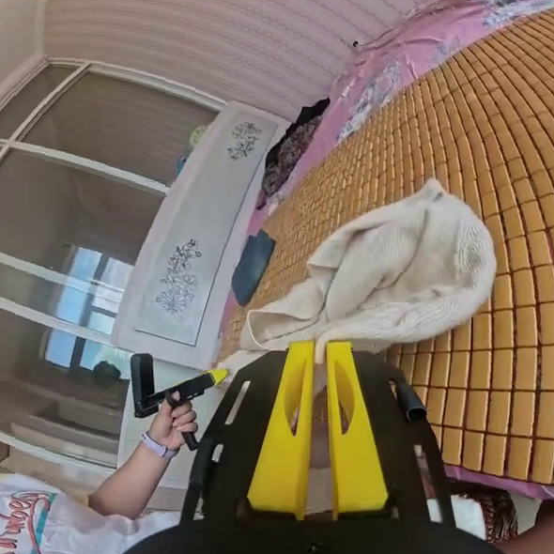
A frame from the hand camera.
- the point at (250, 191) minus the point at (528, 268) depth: 1366 mm.
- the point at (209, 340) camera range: 1253 mm.
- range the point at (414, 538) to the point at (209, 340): 1299 mm.
